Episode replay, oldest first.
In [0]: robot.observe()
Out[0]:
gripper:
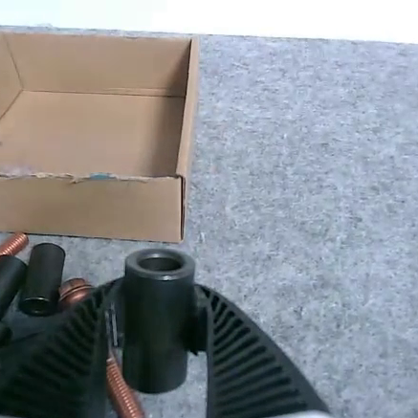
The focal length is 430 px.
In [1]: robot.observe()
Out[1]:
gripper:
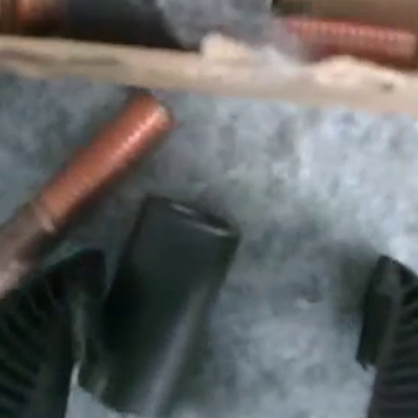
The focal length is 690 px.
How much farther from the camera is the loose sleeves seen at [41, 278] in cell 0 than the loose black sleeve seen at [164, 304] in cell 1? 94 mm
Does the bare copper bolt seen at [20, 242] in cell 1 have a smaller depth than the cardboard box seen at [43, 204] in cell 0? yes
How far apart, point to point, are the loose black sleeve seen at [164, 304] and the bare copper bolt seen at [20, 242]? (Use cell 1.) 28 mm
